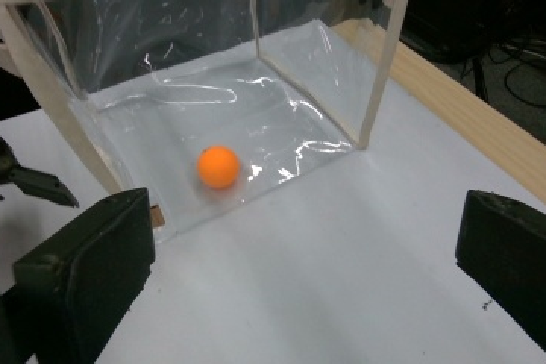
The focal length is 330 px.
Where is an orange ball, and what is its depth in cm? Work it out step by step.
Position in the image: (217, 163)
Endpoints: (197, 166), (238, 166)
Span in the image = 238 − 197 = 41 px
True span ≈ 3.8 cm
Depth = focal length × true span ÷ span in the image = 330 × 3.8 ÷ 41 = 30.6 cm
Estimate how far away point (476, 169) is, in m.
0.34
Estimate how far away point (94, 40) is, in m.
0.33
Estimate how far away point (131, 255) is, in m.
0.08
